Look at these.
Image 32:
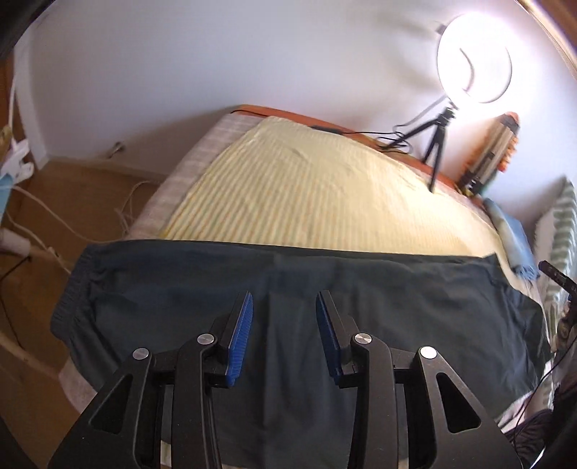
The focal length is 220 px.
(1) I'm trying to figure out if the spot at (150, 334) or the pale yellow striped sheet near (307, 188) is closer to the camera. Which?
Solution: spot at (150, 334)
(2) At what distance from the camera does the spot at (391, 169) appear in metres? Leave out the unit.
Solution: 0.396
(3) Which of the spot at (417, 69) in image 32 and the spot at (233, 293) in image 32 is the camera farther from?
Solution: spot at (417, 69) in image 32
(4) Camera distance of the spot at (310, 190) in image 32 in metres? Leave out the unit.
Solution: 0.298
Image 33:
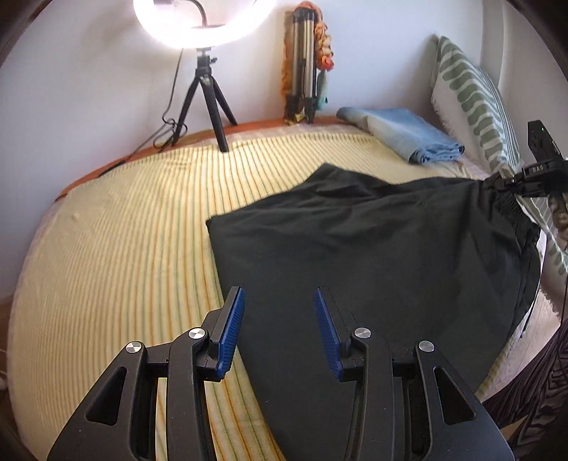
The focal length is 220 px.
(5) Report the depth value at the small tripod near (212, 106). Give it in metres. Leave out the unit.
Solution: 0.324
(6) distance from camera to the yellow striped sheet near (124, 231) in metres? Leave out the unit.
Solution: 0.225
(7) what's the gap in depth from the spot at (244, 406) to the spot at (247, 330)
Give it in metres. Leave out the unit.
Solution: 0.034
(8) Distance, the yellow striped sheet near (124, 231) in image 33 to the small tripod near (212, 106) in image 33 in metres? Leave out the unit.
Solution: 0.254
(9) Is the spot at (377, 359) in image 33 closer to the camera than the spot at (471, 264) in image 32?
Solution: yes
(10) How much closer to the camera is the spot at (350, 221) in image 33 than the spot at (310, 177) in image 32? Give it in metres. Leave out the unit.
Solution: 0.100
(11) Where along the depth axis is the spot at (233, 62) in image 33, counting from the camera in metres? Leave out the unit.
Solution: 0.358
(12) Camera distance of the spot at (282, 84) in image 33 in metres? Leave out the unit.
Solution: 0.424
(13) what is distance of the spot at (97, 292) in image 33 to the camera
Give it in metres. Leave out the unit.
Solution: 0.166
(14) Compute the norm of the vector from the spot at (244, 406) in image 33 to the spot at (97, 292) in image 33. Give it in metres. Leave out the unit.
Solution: 0.185
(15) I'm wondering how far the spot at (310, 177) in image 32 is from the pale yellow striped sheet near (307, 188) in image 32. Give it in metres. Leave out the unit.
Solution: 0.026
